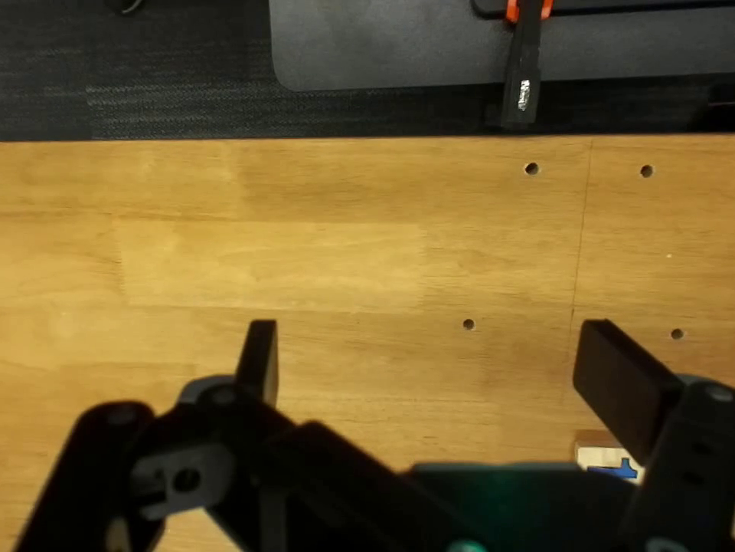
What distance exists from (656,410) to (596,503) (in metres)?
0.049

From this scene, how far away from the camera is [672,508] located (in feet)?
0.258

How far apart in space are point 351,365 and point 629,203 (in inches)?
10.23

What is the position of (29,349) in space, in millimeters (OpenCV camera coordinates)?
(-333, 72, 533)

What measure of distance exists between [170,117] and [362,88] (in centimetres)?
72.1

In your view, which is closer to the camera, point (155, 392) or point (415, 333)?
point (415, 333)

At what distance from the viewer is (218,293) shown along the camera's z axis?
49.7 cm

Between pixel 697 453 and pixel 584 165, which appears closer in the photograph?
pixel 697 453

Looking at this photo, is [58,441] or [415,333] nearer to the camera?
[415,333]

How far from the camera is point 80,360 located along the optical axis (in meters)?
0.529

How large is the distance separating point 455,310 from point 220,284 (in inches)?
8.12

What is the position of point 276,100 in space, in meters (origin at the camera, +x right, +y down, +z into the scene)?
(-0.164, -0.317, 1.005)

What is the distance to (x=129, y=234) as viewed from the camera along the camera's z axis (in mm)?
491

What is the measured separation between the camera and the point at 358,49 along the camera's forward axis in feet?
1.411

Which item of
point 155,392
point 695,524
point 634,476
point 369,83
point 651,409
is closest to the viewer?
point 695,524

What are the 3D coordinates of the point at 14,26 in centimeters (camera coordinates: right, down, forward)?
(-66.5, -47.1, 102.2)

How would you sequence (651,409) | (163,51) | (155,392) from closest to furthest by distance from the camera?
(651,409) < (155,392) < (163,51)

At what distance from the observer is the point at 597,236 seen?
1.485 ft

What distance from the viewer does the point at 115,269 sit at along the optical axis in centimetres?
50.1

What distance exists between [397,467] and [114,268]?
0.318 metres

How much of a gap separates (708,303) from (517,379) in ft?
0.508

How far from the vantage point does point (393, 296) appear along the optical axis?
1.579 feet

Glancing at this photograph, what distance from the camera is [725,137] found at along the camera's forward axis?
0.428 meters
